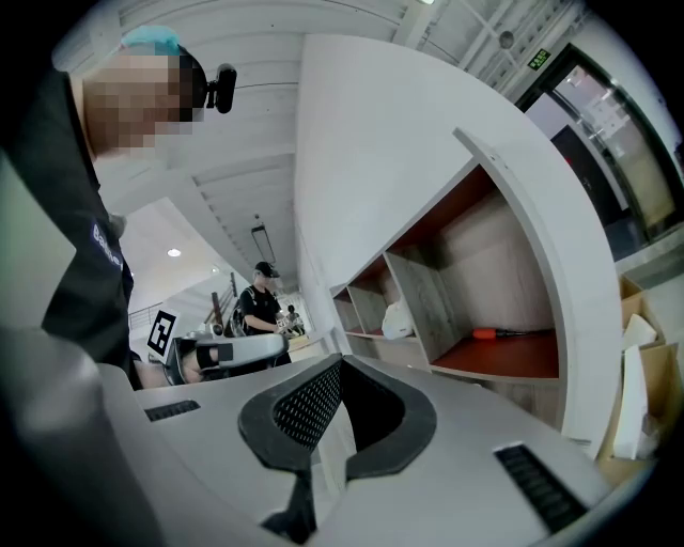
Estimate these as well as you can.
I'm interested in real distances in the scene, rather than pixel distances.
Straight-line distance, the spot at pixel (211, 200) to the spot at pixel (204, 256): 2.77m.
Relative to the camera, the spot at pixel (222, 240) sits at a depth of 2.29m.
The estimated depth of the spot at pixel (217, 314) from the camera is 3.65m.
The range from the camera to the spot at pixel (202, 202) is 1.55m.
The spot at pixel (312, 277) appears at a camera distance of 2.15m.
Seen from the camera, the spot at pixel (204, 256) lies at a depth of 3.50m.
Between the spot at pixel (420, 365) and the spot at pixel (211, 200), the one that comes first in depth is the spot at pixel (420, 365).
